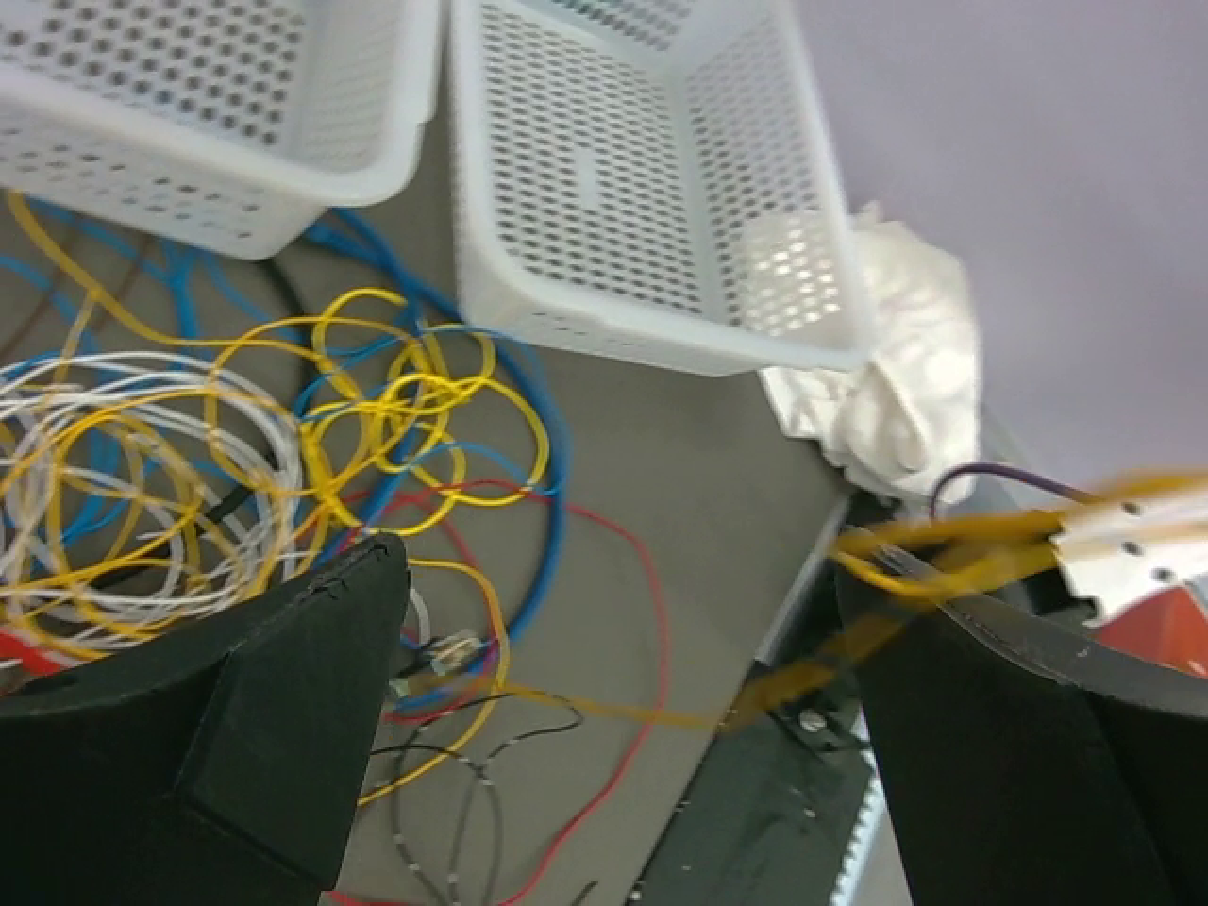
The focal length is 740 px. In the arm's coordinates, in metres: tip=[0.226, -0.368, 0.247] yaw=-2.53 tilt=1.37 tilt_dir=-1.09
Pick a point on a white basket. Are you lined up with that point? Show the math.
White basket: at (652, 218)
Going straight down, the gripper lands at: (347, 693)
Gap right in the image: about 0.154 m
Gap up in the image: about 0.339 m
Image right, in the arm's axes = (cos(yaw), sin(yaw)) = (cos(-2.53), sin(-2.53)) = (-0.819, -0.574)
Image up, in the arm's axes = (-sin(yaw), cos(yaw)) = (0.574, -0.819)
Move = gap right * image right + gap up * image up = 0.154 * (-0.819, -0.574) + 0.339 * (0.574, -0.819) = (0.068, -0.366) m
Goal = tip + move = (0.226, -0.368) + (0.068, -0.366) = (0.294, -0.734) m
Distance to move = sqrt(0.068^2 + (-0.366)^2) = 0.372 m
Lined up (within 0.02 m)? 0.372 >= 0.02, so no
